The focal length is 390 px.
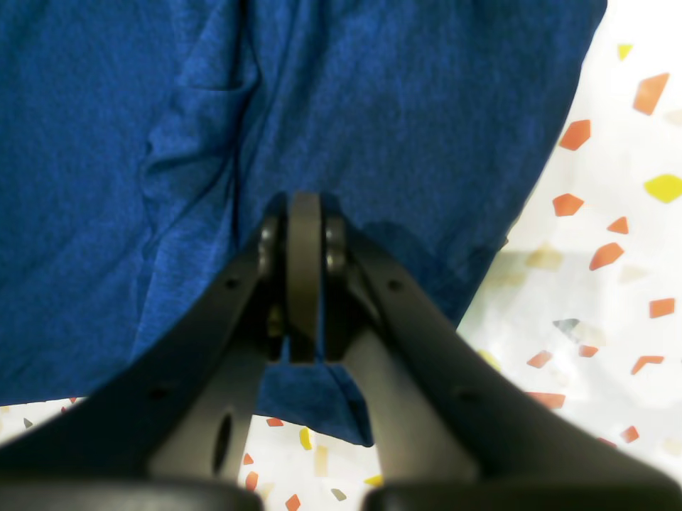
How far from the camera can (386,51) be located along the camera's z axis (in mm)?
153

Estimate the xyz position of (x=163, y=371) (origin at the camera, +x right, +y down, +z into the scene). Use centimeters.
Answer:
(-2.8, 1.8, 6.0)

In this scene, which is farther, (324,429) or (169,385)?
(324,429)

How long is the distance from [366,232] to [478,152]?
5.2 cm

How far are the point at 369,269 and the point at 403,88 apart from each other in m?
0.095

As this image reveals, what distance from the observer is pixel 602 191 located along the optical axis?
0.488 feet

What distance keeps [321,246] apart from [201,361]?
44mm

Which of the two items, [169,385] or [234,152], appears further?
[234,152]

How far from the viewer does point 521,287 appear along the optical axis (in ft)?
0.534

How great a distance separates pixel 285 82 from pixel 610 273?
0.147m

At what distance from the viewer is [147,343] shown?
185mm

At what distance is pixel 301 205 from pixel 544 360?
4.94 inches

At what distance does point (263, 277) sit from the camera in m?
0.089

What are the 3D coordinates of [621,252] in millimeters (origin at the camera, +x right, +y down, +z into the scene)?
(103, -1, 151)

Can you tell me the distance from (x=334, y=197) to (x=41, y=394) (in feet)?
0.834

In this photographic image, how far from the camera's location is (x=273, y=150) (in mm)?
166

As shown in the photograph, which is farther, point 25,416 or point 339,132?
point 25,416

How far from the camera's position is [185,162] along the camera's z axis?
159mm

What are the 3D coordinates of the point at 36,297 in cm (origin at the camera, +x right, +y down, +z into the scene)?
(-19.8, 2.7, 23.7)

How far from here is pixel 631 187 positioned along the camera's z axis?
0.146 metres

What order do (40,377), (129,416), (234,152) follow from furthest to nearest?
(40,377) → (234,152) → (129,416)

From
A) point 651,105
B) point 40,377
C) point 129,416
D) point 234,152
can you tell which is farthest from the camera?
point 40,377

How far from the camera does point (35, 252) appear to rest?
229 millimetres
